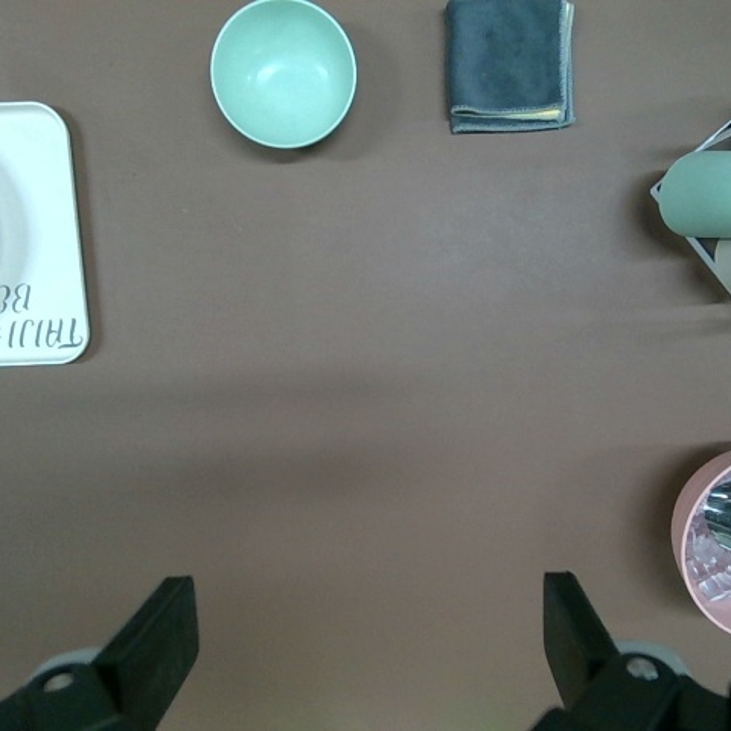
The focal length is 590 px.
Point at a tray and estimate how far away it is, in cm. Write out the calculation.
Position in the image: (22, 316)
Endpoints: (4, 102), (4, 364)
Apparent size = 364 - 102 = 262 px
True size: about 26.9 cm
Distance from the camera = focal length * true size / apparent size = 590 * 26.9 / 262 = 60.6 cm
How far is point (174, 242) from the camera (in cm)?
61.2
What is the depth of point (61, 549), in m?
0.653
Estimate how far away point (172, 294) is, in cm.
61.9
